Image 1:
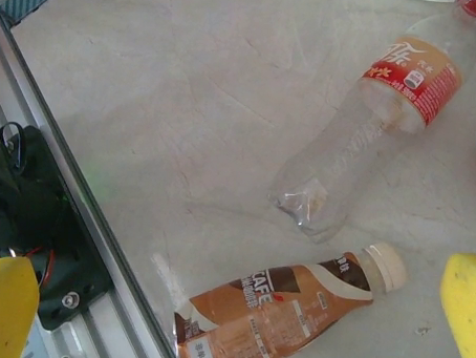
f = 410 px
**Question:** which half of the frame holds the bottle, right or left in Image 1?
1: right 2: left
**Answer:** 1: right

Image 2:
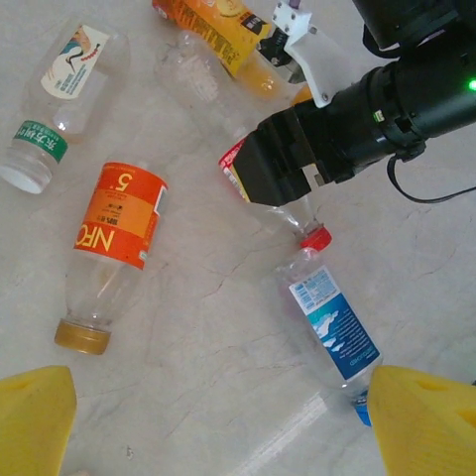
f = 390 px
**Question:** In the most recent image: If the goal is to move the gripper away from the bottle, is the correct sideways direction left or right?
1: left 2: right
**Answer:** 2: right

